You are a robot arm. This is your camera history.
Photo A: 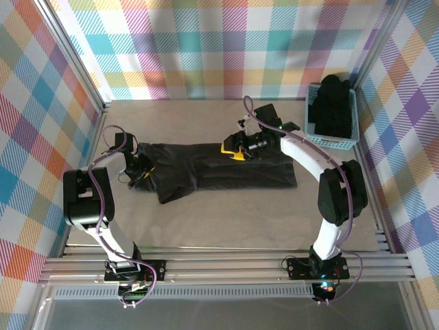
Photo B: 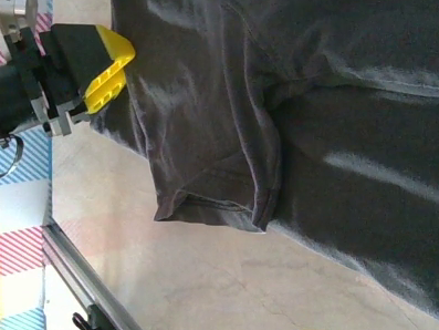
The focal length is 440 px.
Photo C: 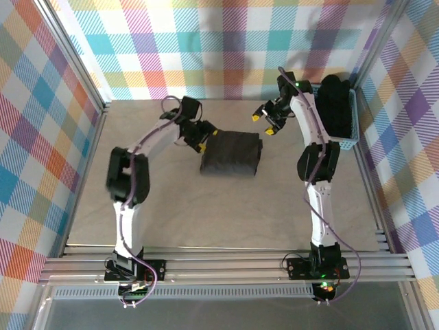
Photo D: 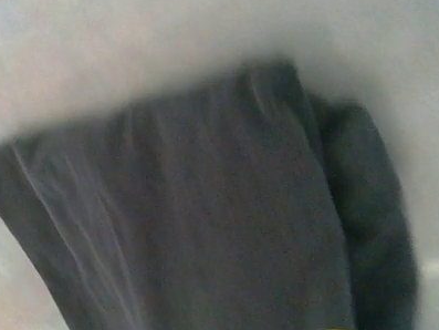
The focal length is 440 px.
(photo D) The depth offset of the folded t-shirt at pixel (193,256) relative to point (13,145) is -5.1 cm.
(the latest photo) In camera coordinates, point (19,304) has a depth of 40.1 cm.
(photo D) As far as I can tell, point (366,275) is 19.0 cm from the camera.
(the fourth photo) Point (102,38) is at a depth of 20.9 cm.
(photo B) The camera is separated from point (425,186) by 21.4 cm.
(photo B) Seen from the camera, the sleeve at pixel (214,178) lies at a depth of 31.5 cm.
